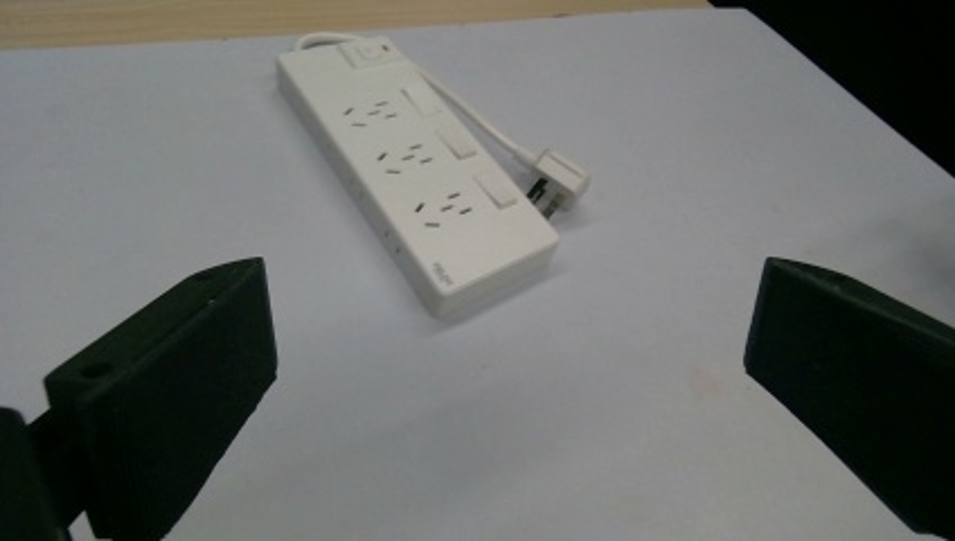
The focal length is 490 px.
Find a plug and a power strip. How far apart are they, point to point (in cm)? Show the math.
Plug: pixel (561, 185), depth ≈ 30.5 cm
Power strip: pixel (469, 237), depth ≈ 27.3 cm
Difference across the image ≈ 6.7 cm
Depth difference = 30.5 - 27.3 = 3.2 cm
Straight-line distance = √(difference across the image² + depth difference²) = √(6.7² + 3.2²) = 7.4 cm
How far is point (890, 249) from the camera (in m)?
0.39
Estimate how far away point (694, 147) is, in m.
0.41
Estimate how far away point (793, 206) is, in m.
0.39
